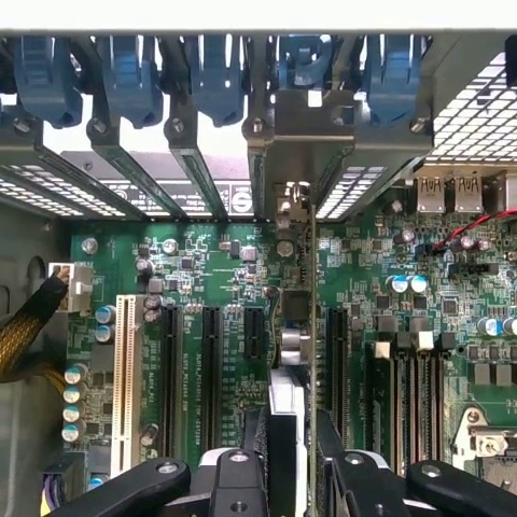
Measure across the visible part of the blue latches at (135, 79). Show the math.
True span ≈ 1.2 cm
Endpoints: (105, 85), (156, 76)
Apparent span = √((156 − 105)² + (85 − 76)²) = 52 px
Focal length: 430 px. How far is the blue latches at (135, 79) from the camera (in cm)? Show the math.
Distance = focal length × true span / apparent span = 430 × 1.2 / 52 = 9.9 cm
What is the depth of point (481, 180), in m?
0.20
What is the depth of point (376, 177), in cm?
13.3
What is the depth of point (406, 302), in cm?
21.3
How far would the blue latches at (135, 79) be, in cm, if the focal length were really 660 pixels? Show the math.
Distance = focal length × true span / apparent span = 660 × 1.2 / 52 = 15.2 cm
